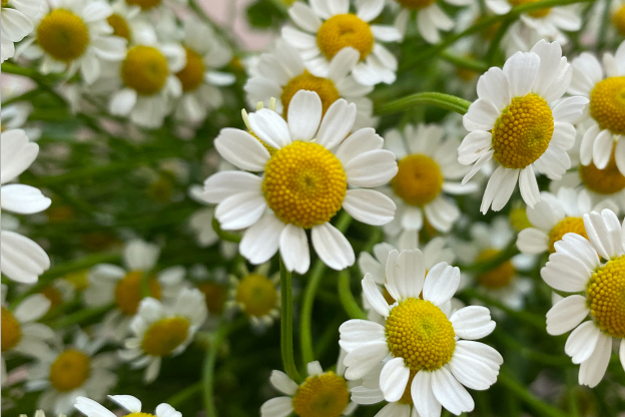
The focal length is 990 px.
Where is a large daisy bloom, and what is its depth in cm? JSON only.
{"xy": [300, 182], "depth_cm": 10.4}
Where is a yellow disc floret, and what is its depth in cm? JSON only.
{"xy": [622, 298], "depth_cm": 10.9}
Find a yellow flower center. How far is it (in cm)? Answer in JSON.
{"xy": [304, 184], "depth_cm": 10.4}
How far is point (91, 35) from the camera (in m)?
0.140
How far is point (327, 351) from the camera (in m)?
0.131
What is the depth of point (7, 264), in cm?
10.1
